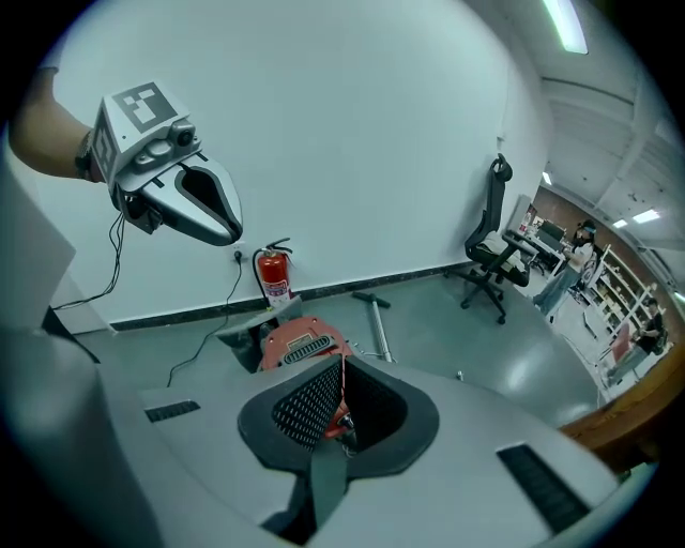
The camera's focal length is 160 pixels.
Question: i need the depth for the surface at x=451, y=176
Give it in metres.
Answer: approximately 0.828 m

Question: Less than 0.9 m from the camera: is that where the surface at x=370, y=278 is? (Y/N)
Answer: N

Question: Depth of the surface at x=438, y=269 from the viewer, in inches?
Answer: approximately 55.9 in

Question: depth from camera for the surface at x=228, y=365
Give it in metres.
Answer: approximately 0.632 m

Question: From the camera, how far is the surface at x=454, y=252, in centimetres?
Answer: approximately 136.3 cm

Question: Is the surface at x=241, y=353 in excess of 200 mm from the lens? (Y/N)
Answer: Y

